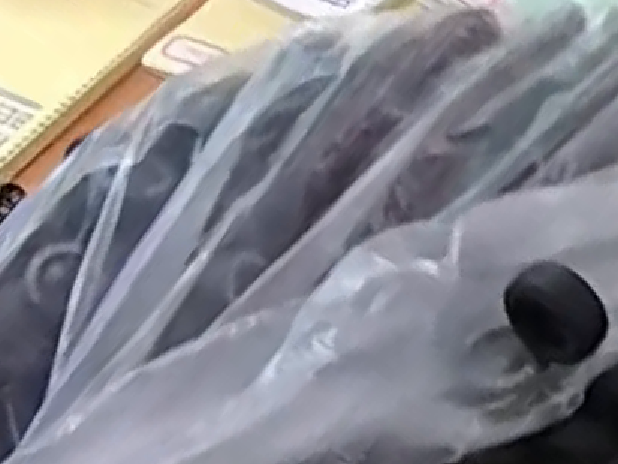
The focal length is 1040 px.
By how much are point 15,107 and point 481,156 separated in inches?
13.71

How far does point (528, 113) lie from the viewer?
58.8cm

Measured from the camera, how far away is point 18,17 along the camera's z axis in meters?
0.826

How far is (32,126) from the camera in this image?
72.2 centimetres

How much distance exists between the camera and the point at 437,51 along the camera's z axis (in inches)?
24.98

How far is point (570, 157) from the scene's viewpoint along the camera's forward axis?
1.887 feet

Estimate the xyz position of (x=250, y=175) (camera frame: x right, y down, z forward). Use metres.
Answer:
(-0.031, -0.029, 0.548)

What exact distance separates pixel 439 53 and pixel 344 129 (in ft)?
0.318

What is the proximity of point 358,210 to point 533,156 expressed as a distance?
0.355 feet

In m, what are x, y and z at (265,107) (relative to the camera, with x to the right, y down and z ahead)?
(-0.024, -0.068, 0.570)

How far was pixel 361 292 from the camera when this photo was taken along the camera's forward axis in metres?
0.420

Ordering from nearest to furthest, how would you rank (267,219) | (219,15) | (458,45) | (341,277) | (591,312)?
(341,277)
(591,312)
(267,219)
(458,45)
(219,15)

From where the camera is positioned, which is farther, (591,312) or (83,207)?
(83,207)

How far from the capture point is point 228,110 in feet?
1.859

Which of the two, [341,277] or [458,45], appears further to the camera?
[458,45]

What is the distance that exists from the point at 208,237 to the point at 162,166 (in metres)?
0.061

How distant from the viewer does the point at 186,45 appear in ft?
2.546

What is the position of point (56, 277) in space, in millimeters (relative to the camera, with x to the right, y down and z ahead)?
(-135, 24, 551)

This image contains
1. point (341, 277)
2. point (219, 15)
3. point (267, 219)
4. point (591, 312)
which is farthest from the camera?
point (219, 15)

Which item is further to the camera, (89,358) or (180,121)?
(180,121)

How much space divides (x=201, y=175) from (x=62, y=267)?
9.1 centimetres

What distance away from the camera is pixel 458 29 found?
0.648 m

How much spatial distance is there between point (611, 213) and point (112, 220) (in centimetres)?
25.0
